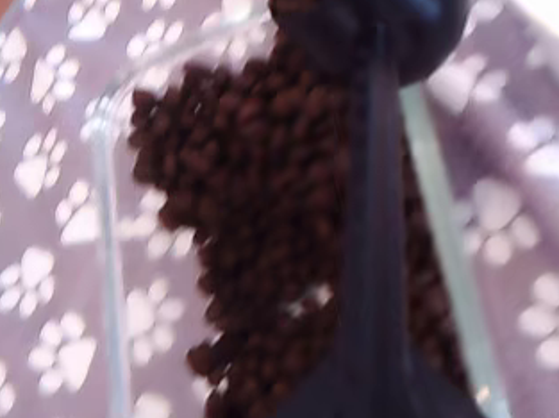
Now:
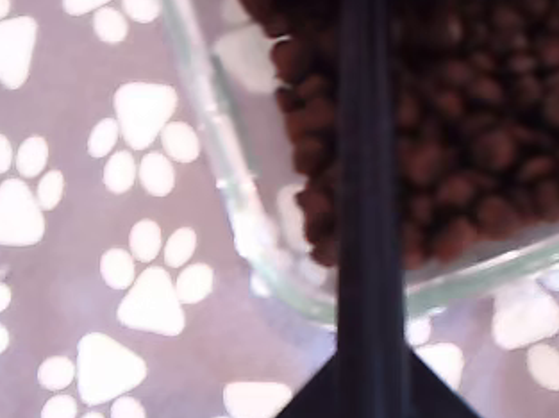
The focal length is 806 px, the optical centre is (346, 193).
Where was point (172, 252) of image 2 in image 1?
out of view
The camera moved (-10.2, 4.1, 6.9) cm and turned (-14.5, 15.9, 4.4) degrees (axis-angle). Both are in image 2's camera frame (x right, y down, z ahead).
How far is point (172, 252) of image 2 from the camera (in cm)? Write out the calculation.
Match in image 1: out of view, so can't triangulate
Depth by eye ≈ 22.6 cm
